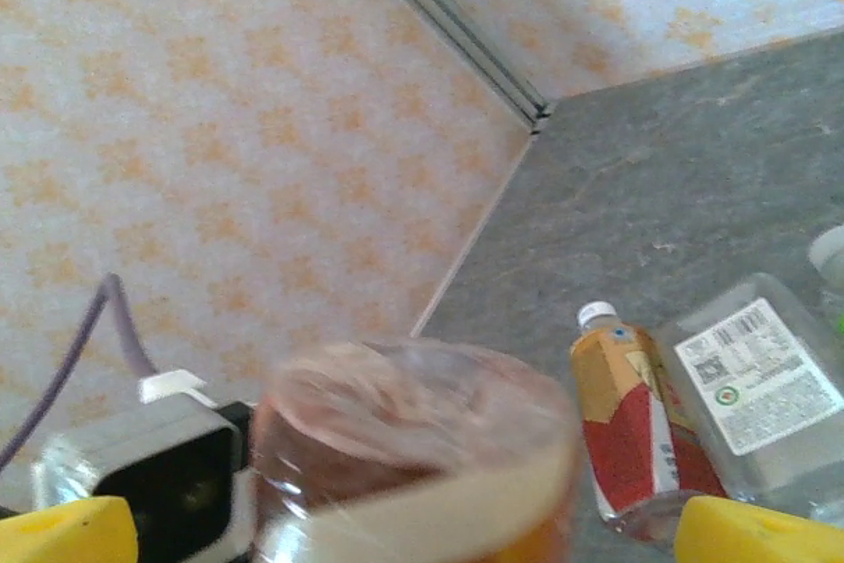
Looking at a see-through print of this image from behind, is the white label at x=754, y=385 to the right or left of the white cap at x=596, y=314?
Left

To close up the packing gap between the gripper and the white cap at x=596, y=314, which direction should the white cap at x=596, y=314 be pushed, as seen from the camera, right or left?
Left

